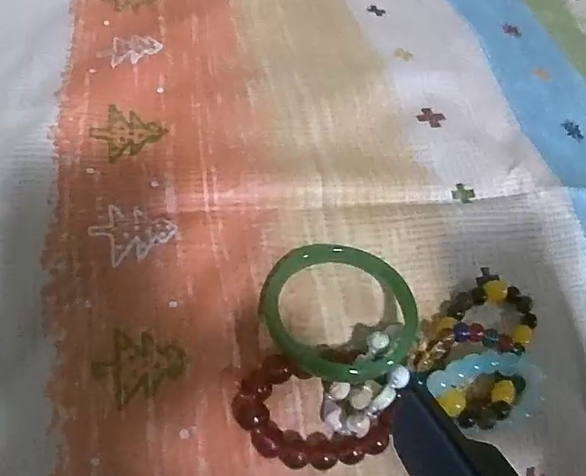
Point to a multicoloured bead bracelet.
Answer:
(485,316)

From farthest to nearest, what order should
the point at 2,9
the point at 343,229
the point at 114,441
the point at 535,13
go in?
the point at 535,13 > the point at 2,9 > the point at 343,229 > the point at 114,441

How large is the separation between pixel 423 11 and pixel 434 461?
0.375 metres

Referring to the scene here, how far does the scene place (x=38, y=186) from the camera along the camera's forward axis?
229mm

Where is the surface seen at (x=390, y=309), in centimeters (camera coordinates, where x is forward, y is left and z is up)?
(24.2, -5.0, -3.5)

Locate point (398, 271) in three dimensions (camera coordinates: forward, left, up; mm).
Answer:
(255, -56, -17)

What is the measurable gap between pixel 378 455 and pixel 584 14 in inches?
21.68

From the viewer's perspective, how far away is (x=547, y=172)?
1.019ft

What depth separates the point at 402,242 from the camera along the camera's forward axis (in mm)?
263

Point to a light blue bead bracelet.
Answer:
(493,389)

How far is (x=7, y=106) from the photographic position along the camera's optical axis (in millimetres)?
251

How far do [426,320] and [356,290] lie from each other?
0.133 feet

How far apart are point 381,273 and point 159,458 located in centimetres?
14.0

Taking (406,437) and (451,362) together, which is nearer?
(406,437)

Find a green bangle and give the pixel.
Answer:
(333, 308)

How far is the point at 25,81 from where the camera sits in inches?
10.33

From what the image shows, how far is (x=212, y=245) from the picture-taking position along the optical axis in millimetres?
237

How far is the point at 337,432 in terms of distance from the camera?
0.207 metres

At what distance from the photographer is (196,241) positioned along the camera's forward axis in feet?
0.774

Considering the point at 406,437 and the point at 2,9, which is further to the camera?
the point at 2,9

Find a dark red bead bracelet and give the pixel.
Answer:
(293, 441)
